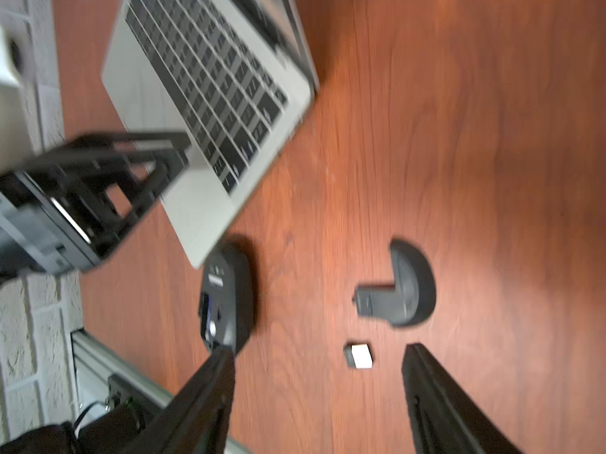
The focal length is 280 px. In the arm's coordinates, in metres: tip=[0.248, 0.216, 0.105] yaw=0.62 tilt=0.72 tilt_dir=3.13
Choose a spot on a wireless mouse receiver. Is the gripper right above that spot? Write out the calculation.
Wireless mouse receiver: at (359, 355)
Going straight down, the gripper lands at: (412, 286)
Offset right in the image ≈ -0.039 m
Offset up in the image ≈ -0.057 m
Image right, in the arm's axes = (cos(yaw), sin(yaw)) = (cos(0.62), sin(0.62)) = (0.814, 0.581)
Image up, in the arm's axes = (-sin(yaw), cos(yaw)) = (-0.581, 0.814)
Move = offset right × image right + offset up × image up = -0.039 × (0.814, 0.581) + (-0.057) × (-0.581, 0.814) = (0.001, -0.069) m
Target = tip + move = (0.248, 0.216) + (0.001, -0.069) = (0.249, 0.147) m
Distance to move = √(0.001² + (-0.069)²) = 0.069 m
Lined up (within 0.02 m)? 0.069 ≥ 0.02, so no
